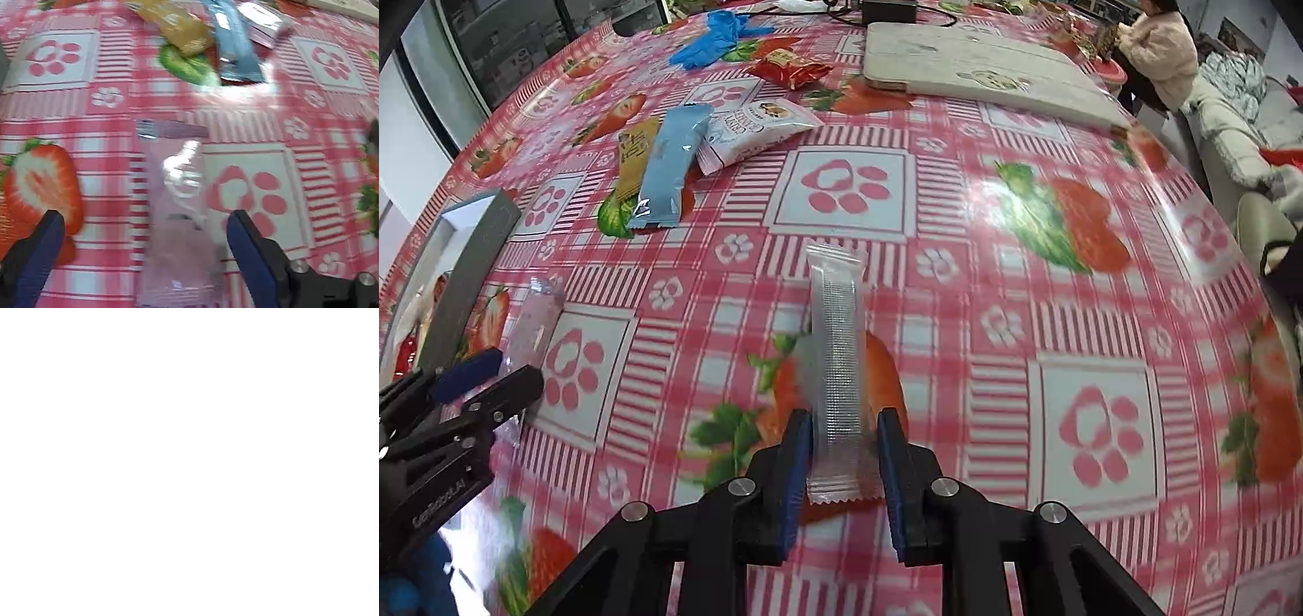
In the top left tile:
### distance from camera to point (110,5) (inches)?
8.5 inches

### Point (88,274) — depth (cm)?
10.8 centimeters

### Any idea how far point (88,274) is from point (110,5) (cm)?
23.2 centimeters

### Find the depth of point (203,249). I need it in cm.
11.0 centimeters

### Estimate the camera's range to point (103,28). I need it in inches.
7.7 inches

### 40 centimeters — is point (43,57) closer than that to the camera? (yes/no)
Yes

